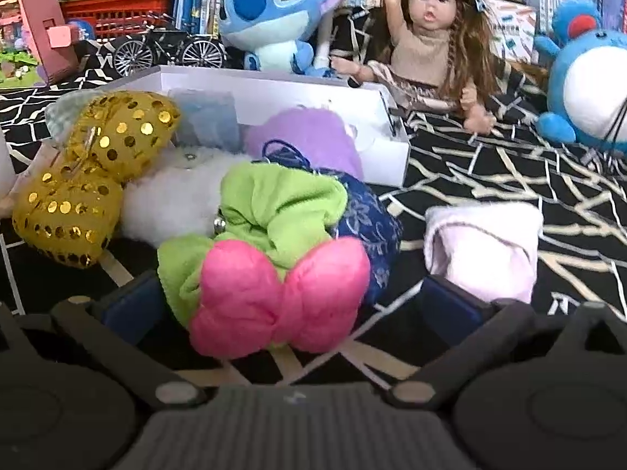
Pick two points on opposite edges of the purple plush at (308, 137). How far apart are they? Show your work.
Physical size ≈ 6.9 cm
Edge pixels: (256, 126), (355, 147)
Apparent size = √((355 − 256)² + (147 − 126)²) = 101 px
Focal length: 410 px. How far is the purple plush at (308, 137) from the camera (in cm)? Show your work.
Distance = focal length × physical size / apparent size = 410 × 6.9 / 101 = 28.0 cm
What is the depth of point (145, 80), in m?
0.486
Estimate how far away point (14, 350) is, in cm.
6.2
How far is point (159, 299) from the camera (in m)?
0.136
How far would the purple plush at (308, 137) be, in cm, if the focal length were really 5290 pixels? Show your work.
Distance = focal length × physical size / apparent size = 5290 × 6.9 / 101 = 361.4 cm
